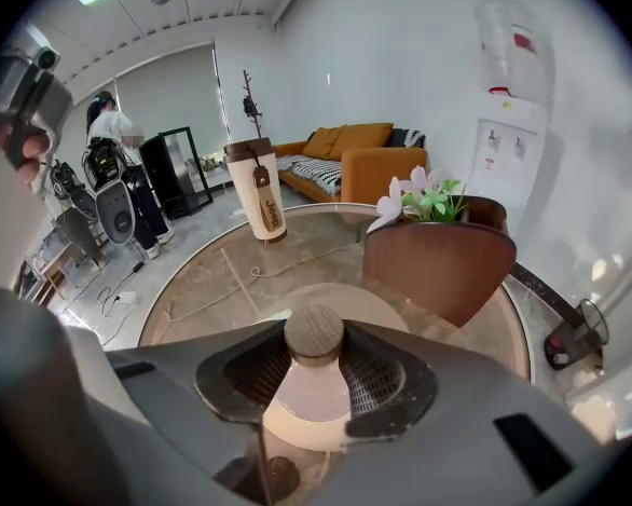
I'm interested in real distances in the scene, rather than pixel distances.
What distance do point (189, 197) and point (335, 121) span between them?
6.591 feet

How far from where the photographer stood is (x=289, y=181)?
1.544 metres

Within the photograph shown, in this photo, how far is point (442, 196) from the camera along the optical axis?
0.436ft

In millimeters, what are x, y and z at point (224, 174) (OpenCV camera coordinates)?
(-1574, -1336, 2419)

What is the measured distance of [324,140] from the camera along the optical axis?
143.4cm

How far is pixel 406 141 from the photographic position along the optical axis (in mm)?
893

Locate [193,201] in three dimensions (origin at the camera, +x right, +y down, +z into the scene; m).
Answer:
(-1.611, -0.661, 1.795)

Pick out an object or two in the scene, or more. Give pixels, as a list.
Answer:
- round beige mat [356,300]
- container [313,395]

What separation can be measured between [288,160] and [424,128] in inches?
54.11

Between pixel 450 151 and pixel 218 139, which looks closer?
pixel 450 151

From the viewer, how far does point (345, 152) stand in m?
0.699

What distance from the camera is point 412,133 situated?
0.855 meters

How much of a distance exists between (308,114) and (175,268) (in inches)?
92.04

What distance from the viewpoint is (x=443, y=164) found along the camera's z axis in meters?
0.810

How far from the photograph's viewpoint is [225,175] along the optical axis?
95.83 inches

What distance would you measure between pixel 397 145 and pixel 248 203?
1.189 m

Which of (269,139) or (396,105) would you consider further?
(396,105)

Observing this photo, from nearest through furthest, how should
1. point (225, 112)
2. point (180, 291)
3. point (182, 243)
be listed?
point (180, 291)
point (182, 243)
point (225, 112)
